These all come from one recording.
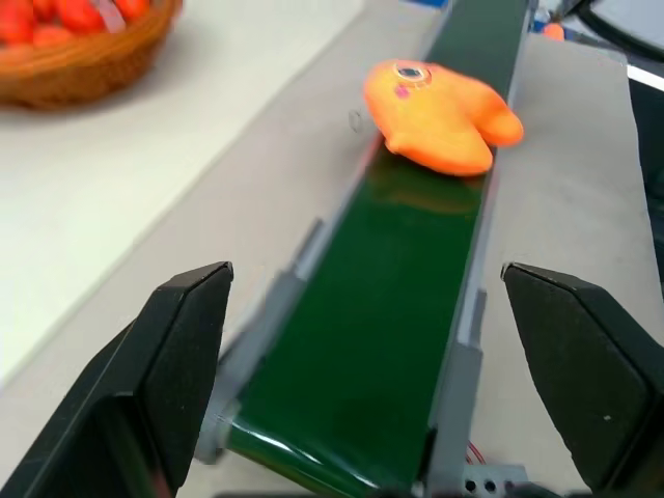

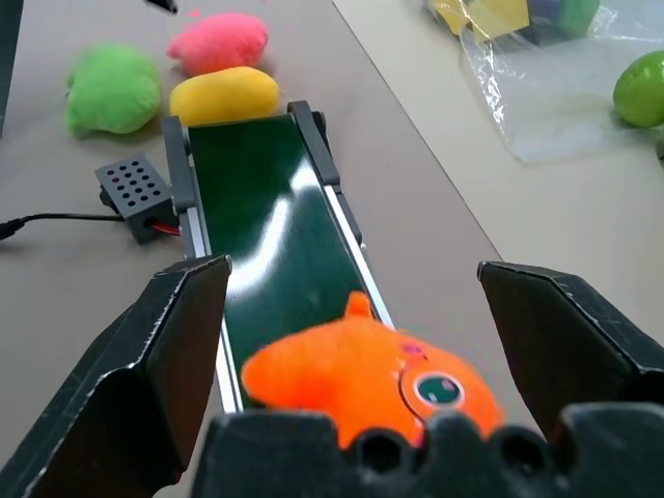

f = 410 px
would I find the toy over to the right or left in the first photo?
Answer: right
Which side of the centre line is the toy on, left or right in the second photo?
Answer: left
